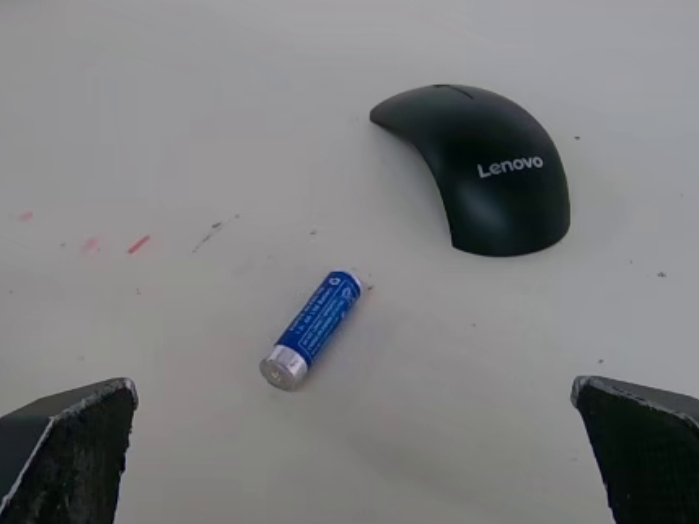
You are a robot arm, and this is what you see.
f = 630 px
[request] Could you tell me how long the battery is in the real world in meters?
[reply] 0.049 m
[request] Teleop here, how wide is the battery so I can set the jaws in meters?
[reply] 0.014 m
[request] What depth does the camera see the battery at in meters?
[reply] 0.212 m
